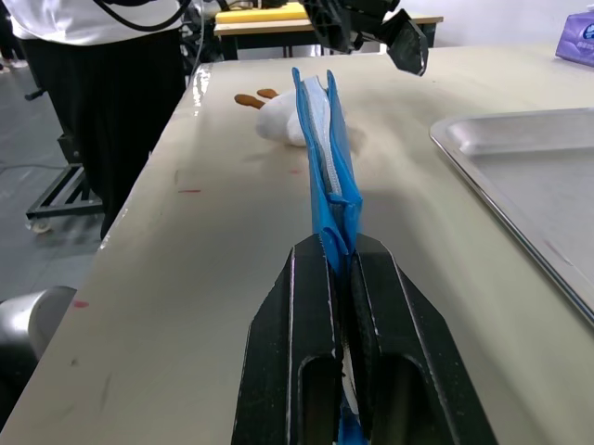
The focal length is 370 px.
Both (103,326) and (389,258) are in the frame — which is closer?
(389,258)

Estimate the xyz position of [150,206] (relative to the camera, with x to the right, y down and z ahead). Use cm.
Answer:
(-9.8, -0.9, 24.3)

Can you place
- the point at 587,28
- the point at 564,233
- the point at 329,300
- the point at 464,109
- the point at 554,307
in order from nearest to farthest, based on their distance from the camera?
the point at 329,300 → the point at 554,307 → the point at 564,233 → the point at 464,109 → the point at 587,28

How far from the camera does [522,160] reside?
266mm

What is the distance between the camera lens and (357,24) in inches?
9.87

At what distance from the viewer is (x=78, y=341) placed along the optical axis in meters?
0.150

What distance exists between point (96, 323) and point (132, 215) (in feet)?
0.301

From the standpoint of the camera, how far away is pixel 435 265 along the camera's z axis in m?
0.176

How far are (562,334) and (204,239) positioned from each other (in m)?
0.173

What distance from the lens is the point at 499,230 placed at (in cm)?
19.4

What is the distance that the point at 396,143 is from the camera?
303mm

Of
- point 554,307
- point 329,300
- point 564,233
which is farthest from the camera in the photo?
point 564,233

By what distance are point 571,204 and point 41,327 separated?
15.43 inches

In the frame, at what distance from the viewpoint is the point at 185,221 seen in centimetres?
22.6

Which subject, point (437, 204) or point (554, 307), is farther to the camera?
point (437, 204)

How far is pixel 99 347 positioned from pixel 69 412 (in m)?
0.027

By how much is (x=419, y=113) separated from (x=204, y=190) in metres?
0.233

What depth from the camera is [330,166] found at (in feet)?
0.349

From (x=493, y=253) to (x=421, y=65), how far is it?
0.461ft

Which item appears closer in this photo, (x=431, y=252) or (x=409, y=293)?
(x=409, y=293)

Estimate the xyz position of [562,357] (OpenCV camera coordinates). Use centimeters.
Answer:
(9.7, 5.0, 12.9)

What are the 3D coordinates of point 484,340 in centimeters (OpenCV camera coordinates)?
(7.3, 4.7, 13.9)

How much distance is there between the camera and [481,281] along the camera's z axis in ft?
0.535
